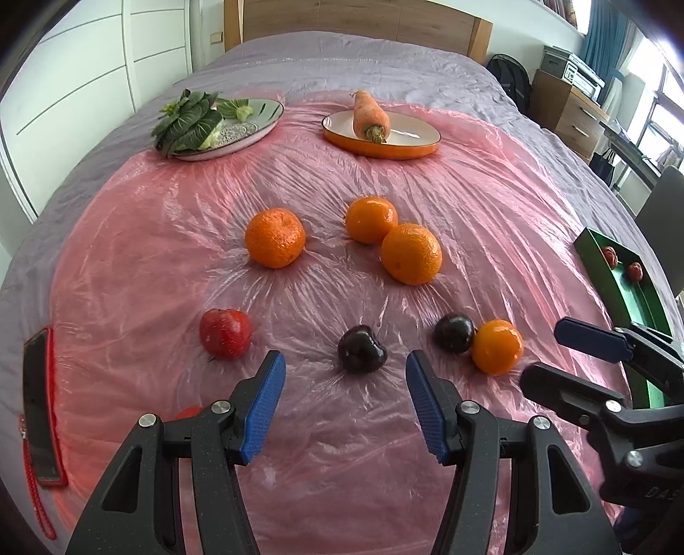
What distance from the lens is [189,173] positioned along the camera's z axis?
0.790 ft

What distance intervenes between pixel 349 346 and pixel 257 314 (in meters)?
0.07

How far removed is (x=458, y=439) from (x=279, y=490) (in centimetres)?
9.9

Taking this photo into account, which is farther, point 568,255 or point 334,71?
point 334,71

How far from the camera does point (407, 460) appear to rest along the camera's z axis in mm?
118

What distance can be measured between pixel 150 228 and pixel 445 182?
0.975 ft

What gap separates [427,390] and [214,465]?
0.244ft

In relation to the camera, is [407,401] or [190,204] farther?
[190,204]

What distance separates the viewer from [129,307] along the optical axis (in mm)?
147

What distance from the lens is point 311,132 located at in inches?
12.60

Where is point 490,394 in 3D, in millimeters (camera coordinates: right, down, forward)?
(94, 68, 140)

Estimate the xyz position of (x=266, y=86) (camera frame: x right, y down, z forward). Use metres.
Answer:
(-0.173, -0.458, 0.445)

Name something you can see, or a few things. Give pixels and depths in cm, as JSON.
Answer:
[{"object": "roundish fruits", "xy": [361, 354], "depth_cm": 14.3}]

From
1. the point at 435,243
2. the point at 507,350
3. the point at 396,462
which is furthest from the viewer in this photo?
the point at 435,243

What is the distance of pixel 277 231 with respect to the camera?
0.17 meters

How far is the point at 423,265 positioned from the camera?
0.562 feet

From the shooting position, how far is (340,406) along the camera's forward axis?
135 millimetres

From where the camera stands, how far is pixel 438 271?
0.19m
